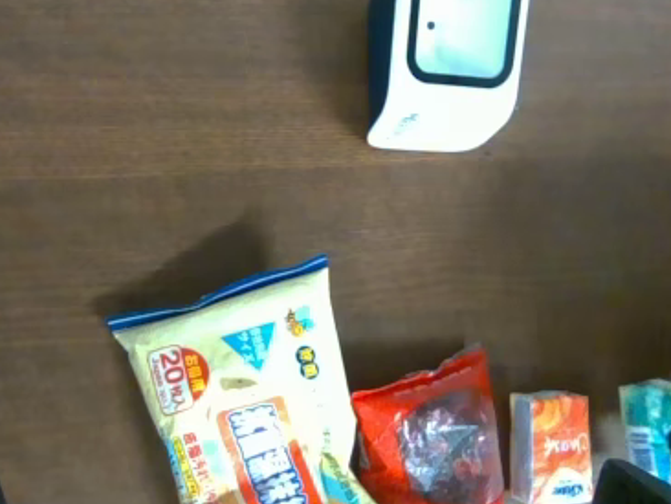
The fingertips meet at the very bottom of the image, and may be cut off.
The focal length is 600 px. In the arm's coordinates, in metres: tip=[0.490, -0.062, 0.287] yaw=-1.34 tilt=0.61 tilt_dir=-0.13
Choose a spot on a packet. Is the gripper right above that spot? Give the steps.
Packet: at (235, 358)
Spot straight below the gripper: (193, 393)
Offset right in the picture ≈ 0.023 m
Offset up in the picture ≈ 0.021 m
Picture right, in the arm's axes = (cos(yaw), sin(yaw)) = (cos(-1.34), sin(-1.34)) = (0.229, -0.973)
Picture up, in the arm's axes = (-sin(yaw), cos(yaw)) = (0.973, 0.229)
Move = offset right × picture right + offset up × picture up = 0.023 × (0.229, -0.973) + 0.021 × (0.973, 0.229) = (0.026, -0.018) m
Target = tip + move = (0.490, -0.062) + (0.026, -0.018) = (0.516, -0.080) m
Distance to move = √(0.026² + (-0.018)²) = 0.032 m
Lined up (within 0.02 m)? 0.032 ≥ 0.02, so no
